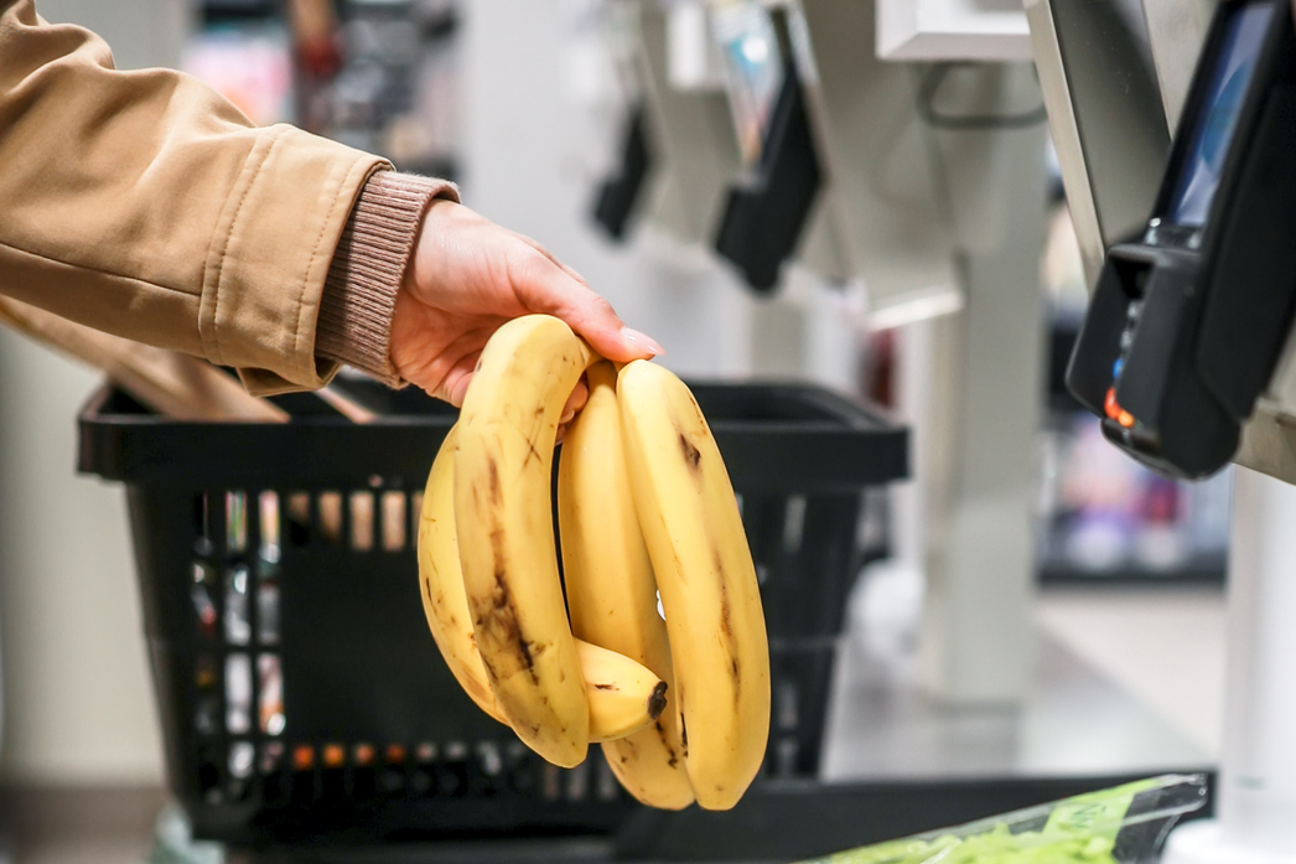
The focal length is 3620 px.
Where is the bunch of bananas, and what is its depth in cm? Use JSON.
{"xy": [618, 572], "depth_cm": 137.6}
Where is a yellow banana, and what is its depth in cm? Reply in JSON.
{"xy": [699, 579], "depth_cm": 135.8}
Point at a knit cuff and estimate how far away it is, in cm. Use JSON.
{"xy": [374, 272], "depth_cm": 146.9}
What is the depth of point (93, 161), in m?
1.521
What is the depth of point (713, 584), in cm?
135.9
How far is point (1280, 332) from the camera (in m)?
1.228
